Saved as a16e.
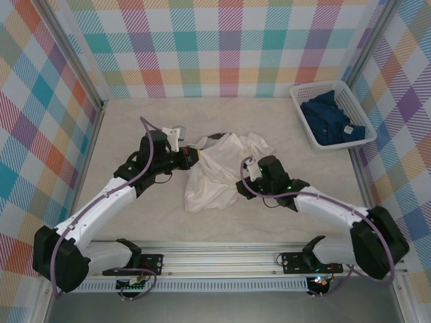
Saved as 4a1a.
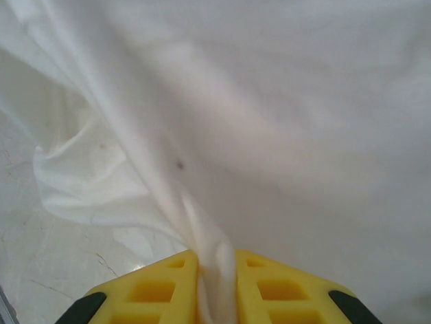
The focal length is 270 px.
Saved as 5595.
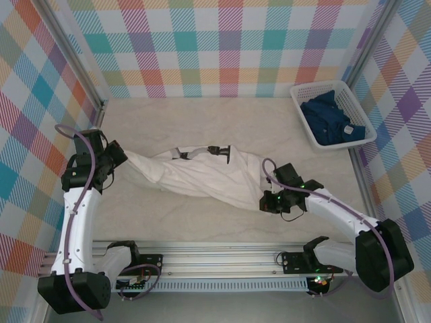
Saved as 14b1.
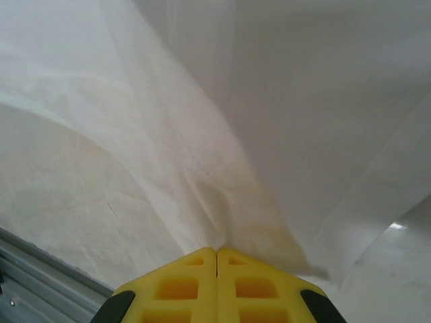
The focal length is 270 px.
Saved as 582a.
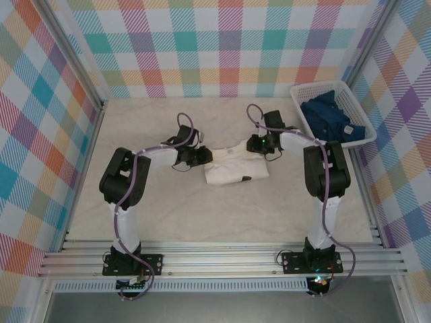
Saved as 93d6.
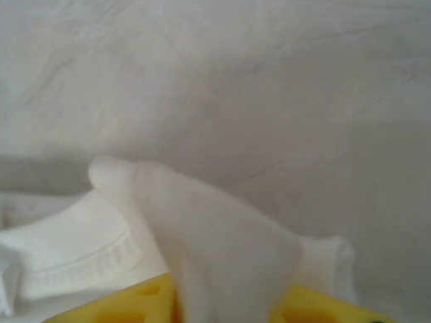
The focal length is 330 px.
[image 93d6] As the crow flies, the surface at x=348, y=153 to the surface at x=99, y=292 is 9.9 cm.
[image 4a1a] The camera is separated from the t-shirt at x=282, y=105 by 17.1 cm.
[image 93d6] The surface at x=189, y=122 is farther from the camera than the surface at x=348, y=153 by 2.3 cm.
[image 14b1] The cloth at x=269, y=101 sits 11.1 cm from the camera.
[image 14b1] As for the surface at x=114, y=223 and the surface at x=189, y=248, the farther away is the surface at x=114, y=223.
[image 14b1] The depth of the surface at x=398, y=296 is 10.8 cm.
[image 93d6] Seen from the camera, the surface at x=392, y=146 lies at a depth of 9.6 cm.
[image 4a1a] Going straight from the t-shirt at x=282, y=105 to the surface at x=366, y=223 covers 8.4 cm.
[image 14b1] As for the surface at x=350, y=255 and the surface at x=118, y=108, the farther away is the surface at x=118, y=108.
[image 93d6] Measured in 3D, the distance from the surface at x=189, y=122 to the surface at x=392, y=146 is 6.8 cm.
